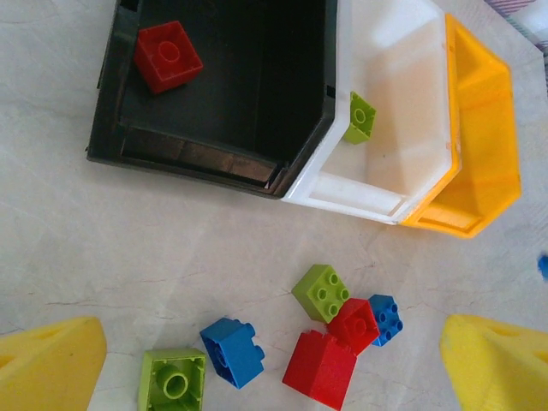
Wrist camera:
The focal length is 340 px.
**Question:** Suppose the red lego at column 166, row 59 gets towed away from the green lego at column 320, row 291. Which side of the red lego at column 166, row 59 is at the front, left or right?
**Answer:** left

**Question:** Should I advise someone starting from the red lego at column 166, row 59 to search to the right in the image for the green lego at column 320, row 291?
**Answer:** yes

